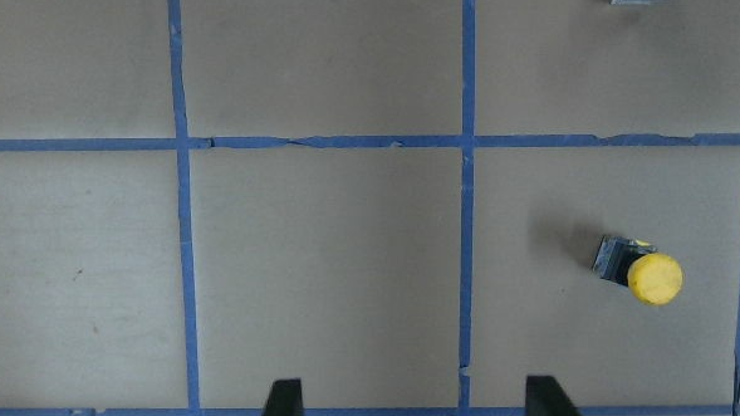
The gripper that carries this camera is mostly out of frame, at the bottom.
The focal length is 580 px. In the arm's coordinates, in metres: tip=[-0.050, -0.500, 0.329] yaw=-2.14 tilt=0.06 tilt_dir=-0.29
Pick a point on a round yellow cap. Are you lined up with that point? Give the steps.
Round yellow cap: pixel (656, 274)
Where the gripper would land: (391, 241)
Gap right in the picture ~ 0.189 m
Gap up in the picture ~ -0.017 m
Picture right, in the arm's axes = (cos(yaw), sin(yaw)) = (cos(-2.14), sin(-2.14)) = (-0.539, -0.842)
Picture up, in the arm's axes = (-sin(yaw), cos(yaw)) = (0.842, -0.539)
Move = gap right * picture right + gap up * picture up = 0.189 * (-0.539, -0.842) + (-0.017) * (0.842, -0.539) = (-0.116, -0.150) m
New position = tip + move = (-0.050, -0.500) + (-0.116, -0.150) = (-0.166, -0.650) m
Length of the move = sqrt((-0.116)**2 + (-0.150)**2) = 0.190 m
Lined up (within 0.02 m)? 0.190 >= 0.02, so no
